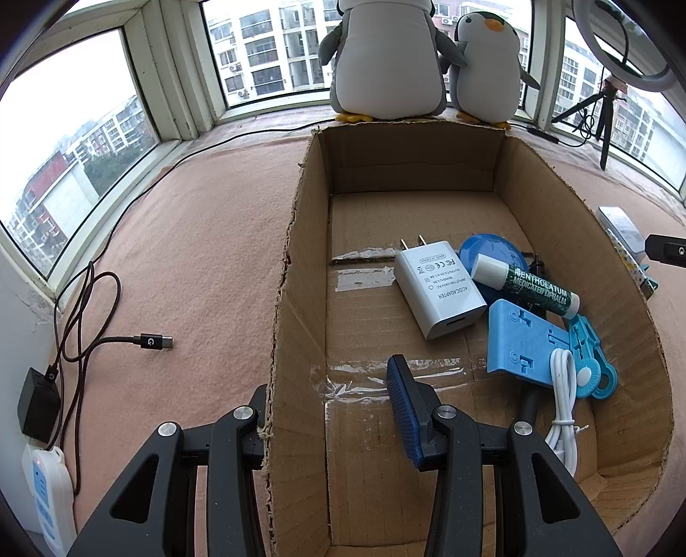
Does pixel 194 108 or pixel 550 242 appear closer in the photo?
pixel 550 242

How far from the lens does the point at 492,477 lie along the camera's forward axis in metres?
0.087

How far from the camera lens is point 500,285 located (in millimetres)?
121

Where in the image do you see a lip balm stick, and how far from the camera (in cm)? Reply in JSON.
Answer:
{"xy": [528, 287], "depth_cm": 11.5}

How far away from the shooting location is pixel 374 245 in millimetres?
174

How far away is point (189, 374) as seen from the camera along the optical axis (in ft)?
0.451

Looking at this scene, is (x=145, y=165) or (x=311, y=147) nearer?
(x=311, y=147)

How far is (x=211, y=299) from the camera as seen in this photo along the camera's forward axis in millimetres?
168

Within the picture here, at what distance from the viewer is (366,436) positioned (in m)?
0.109

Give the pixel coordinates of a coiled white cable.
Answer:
[564,399]

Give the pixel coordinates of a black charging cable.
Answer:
[150, 342]

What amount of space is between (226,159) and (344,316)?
0.300 metres

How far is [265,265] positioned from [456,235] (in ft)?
0.454

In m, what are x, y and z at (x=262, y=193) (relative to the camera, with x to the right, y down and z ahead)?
(-0.079, -0.096, 0.237)

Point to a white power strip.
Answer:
[45,484]

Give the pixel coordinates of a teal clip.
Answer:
(594,369)

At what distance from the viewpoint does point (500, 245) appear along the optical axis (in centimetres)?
14.6

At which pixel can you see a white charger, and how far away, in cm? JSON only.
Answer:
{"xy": [440, 291], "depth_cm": 12.5}

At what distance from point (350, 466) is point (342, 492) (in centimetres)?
1.4

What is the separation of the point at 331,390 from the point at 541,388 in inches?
4.21

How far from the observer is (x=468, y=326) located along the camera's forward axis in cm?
13.6

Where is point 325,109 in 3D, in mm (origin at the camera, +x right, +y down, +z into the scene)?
(-33, -331, 394)
